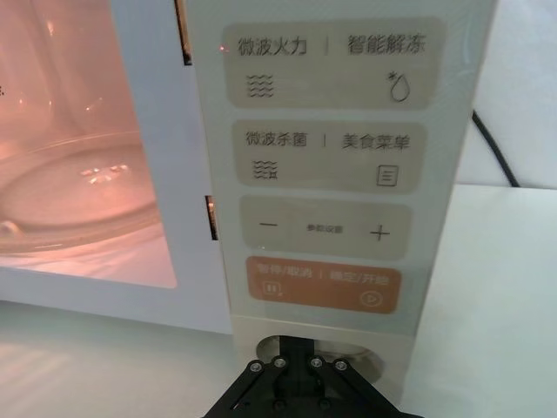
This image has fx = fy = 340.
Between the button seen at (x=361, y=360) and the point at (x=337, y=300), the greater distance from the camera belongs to the button seen at (x=361, y=360).
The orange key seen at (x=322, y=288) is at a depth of 13.5 cm.
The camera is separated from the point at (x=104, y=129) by 44.6 cm.
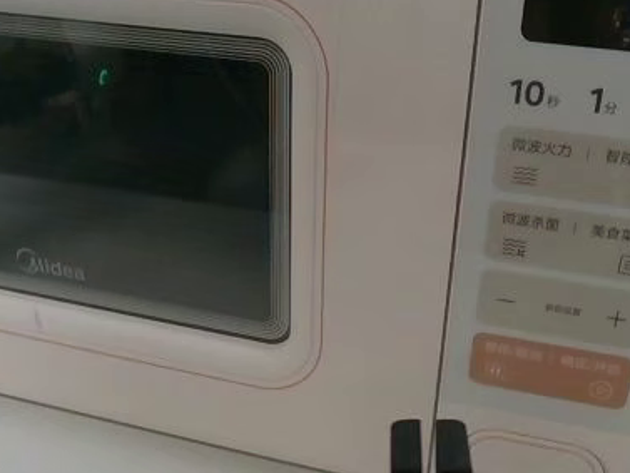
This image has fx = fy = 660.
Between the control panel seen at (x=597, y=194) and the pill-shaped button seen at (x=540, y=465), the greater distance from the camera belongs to the pill-shaped button.
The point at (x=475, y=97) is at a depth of 21.1 cm.
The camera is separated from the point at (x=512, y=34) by 19.9 cm.
